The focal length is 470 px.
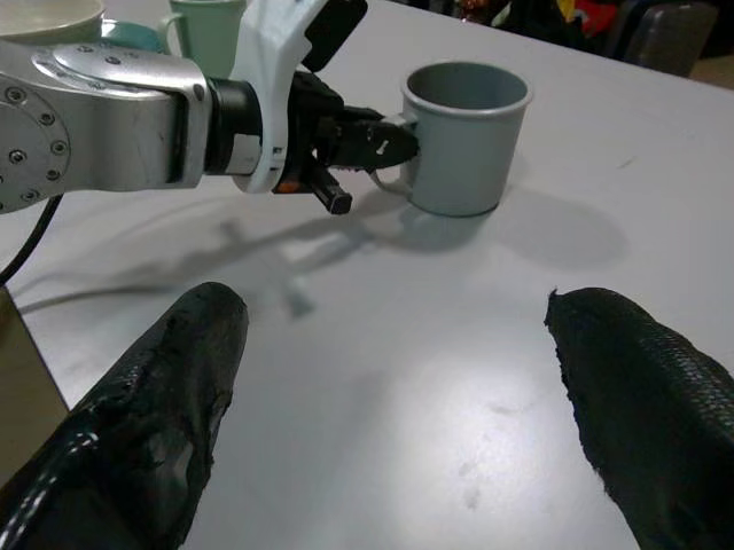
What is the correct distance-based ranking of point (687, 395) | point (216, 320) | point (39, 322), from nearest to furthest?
1. point (687, 395)
2. point (216, 320)
3. point (39, 322)

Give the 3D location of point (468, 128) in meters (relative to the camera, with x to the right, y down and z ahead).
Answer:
(0.065, -0.089, 0.291)

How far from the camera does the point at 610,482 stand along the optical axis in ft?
0.260

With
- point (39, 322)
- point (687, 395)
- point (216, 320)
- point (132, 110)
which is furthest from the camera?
point (39, 322)

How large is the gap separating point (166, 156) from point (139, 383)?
0.581 ft

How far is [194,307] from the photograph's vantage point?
81 millimetres

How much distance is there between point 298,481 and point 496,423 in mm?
99

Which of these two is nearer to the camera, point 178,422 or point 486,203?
point 178,422

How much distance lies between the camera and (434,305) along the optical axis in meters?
0.284

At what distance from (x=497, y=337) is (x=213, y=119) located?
19.0cm

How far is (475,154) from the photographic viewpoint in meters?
0.304

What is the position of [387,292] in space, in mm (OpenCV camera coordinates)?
(14, 14, 290)

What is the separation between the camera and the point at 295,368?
9.91 inches

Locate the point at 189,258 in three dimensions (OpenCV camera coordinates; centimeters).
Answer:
(-11.6, -0.8, 30.7)

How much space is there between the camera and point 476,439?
0.733 feet

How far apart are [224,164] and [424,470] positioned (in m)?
0.176

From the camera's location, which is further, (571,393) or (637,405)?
(571,393)

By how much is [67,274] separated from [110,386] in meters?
0.283

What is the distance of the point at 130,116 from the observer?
19.5cm

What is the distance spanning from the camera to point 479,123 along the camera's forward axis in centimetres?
28.8

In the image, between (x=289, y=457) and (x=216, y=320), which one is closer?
(x=216, y=320)

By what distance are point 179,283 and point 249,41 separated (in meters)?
0.149

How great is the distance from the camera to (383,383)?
246mm
